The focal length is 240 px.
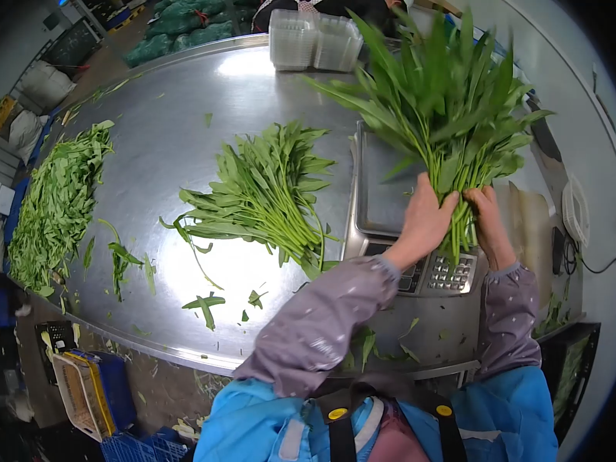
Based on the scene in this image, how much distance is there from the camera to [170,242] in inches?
20.33

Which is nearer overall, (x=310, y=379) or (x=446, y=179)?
(x=310, y=379)

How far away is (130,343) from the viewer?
0.416m

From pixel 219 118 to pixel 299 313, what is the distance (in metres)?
0.602

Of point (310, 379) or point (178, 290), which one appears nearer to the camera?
point (310, 379)

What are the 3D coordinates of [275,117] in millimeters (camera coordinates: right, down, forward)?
(-86, -322, 611)

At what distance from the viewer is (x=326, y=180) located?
54.8 cm

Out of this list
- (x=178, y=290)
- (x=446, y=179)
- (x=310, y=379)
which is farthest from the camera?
(x=178, y=290)

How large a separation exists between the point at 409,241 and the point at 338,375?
0.355 m

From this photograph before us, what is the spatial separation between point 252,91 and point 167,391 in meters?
1.729

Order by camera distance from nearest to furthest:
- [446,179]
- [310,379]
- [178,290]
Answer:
[310,379] < [446,179] < [178,290]

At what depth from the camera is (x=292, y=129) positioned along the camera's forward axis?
1.756 feet

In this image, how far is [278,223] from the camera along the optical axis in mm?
500

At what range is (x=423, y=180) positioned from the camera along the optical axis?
30.2 centimetres

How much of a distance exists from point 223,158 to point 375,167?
0.359 m

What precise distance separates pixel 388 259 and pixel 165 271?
1.650ft

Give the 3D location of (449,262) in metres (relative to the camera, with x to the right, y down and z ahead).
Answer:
(0.299, 0.063, 0.429)

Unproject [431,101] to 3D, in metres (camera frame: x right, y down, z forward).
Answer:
(0.146, -0.148, 0.215)

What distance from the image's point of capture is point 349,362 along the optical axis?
0.449 m

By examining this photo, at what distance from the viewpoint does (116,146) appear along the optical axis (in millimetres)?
605

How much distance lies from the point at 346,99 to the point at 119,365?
6.146 feet

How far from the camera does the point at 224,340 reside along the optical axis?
0.463 meters
